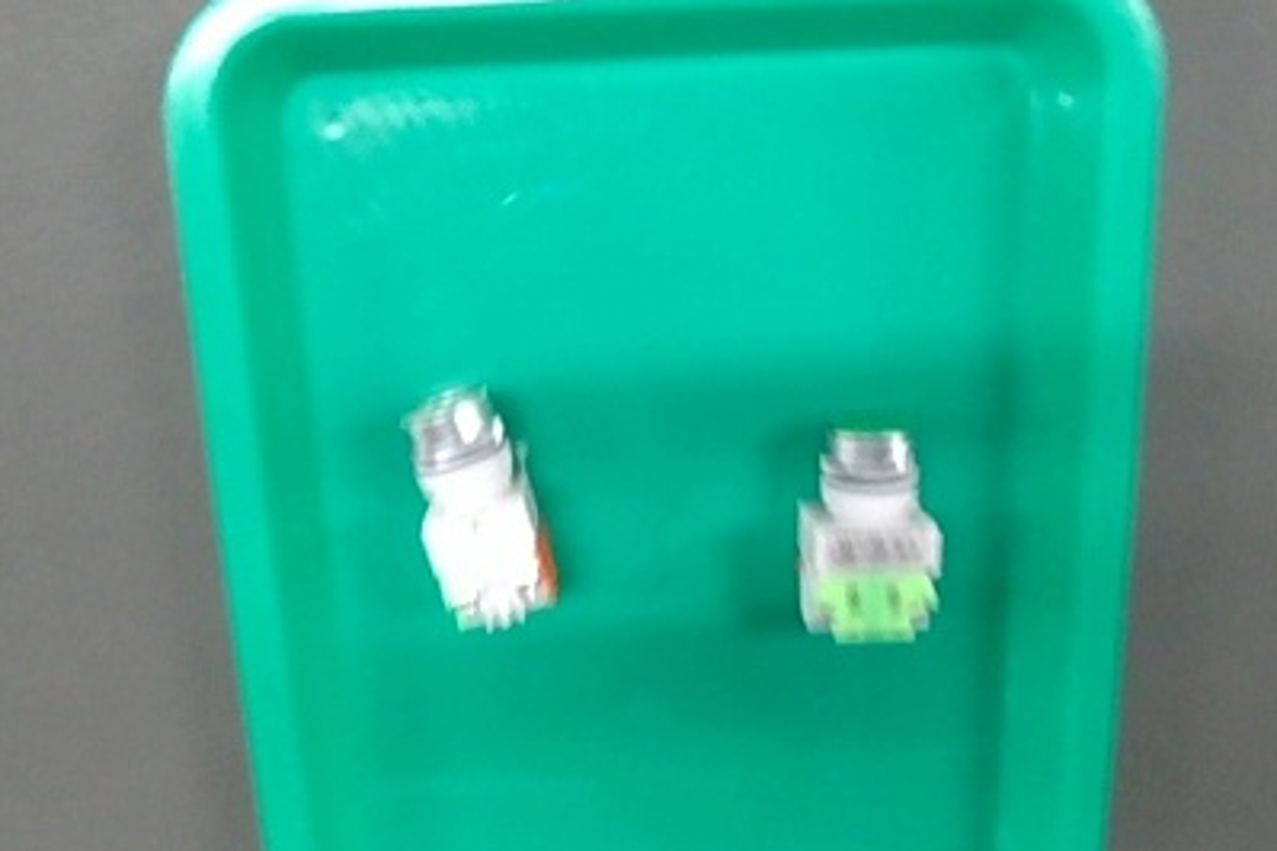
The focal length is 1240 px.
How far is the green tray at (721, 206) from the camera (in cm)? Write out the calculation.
Actual span ~ 26.1 cm
Edges: (218, 521), (1129, 476)
Span in the image = sqrt((1129 - 218)**2 + (521 - 476)**2) = 912 px
Depth = focal length * actual span / span in the image = 1240 * 26.1 / 912 = 35.5 cm
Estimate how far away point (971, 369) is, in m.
0.38
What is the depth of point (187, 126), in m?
0.32
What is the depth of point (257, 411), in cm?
34.6
